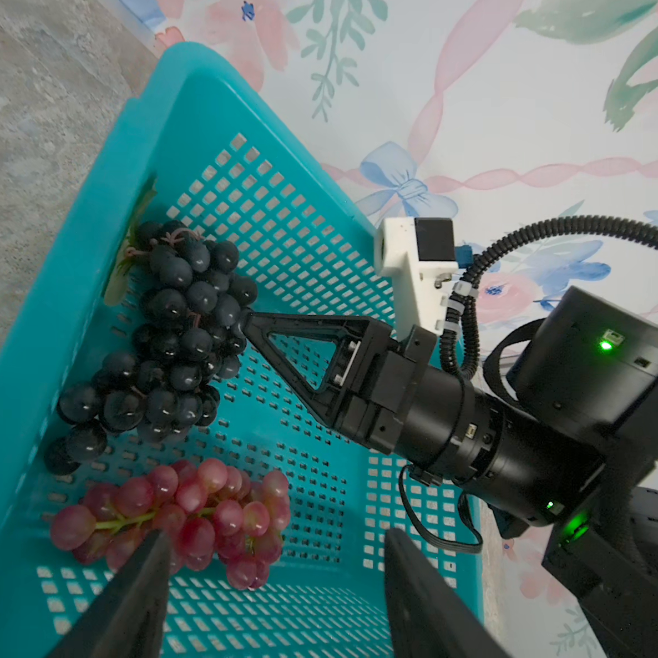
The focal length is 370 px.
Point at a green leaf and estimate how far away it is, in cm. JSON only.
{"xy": [581, 18], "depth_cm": 27.7}
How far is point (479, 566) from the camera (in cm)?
29.5
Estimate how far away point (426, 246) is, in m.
0.236
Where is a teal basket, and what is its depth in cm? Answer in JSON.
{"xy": [277, 194], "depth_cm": 24.1}
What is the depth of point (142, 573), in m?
0.076
